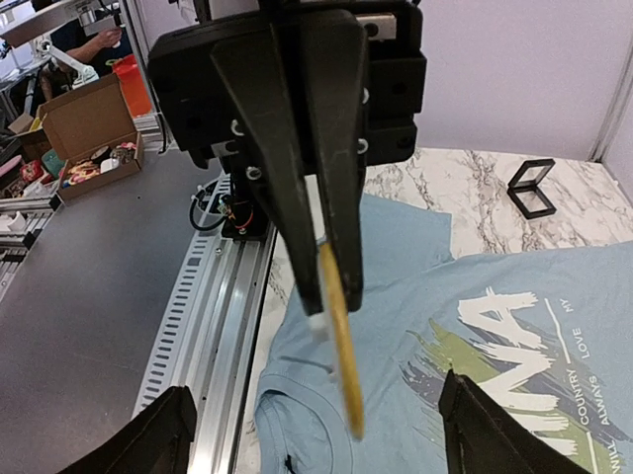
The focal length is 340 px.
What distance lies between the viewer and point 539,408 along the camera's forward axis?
283 millimetres

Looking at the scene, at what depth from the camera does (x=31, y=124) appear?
6.932 feet

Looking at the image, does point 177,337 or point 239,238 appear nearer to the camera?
point 177,337

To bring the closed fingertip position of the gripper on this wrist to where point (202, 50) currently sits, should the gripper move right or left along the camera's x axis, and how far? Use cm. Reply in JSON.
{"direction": "left", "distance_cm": 3.4}

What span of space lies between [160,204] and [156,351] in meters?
0.280

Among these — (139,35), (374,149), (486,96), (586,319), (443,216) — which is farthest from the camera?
(486,96)

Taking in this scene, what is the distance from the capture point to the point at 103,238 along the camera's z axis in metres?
0.516

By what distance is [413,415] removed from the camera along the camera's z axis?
30.2 centimetres

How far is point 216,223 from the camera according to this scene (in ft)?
1.645

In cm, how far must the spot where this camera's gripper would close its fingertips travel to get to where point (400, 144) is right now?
10.4

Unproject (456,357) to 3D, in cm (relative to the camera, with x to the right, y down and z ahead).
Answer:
(16.5, 13.8, 33.9)

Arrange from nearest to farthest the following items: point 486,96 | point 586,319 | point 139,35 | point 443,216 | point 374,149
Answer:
point 374,149 < point 586,319 < point 443,216 < point 139,35 < point 486,96

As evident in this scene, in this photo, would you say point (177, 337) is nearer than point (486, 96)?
Yes

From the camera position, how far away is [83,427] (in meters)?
0.302

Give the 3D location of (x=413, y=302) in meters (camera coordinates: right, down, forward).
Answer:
(0.127, 0.083, 0.393)

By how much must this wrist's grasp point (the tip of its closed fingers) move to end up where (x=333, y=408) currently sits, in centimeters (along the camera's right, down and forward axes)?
(2.4, 12.5, 22.1)

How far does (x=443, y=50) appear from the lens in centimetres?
53.5

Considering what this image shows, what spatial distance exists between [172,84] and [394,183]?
0.493 metres

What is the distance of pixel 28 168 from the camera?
1.800 meters

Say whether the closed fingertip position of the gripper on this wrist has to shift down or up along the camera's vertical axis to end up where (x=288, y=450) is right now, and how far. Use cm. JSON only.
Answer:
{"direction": "down", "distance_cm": 15.8}

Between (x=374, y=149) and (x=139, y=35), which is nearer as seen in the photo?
(x=374, y=149)

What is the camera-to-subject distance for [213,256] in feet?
1.553

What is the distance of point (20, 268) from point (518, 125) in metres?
1.055

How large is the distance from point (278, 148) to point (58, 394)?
46.8cm

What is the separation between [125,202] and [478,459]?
651 millimetres

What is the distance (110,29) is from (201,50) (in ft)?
2.748

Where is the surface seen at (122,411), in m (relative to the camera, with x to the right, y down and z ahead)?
(-0.218, 0.207, 0.320)
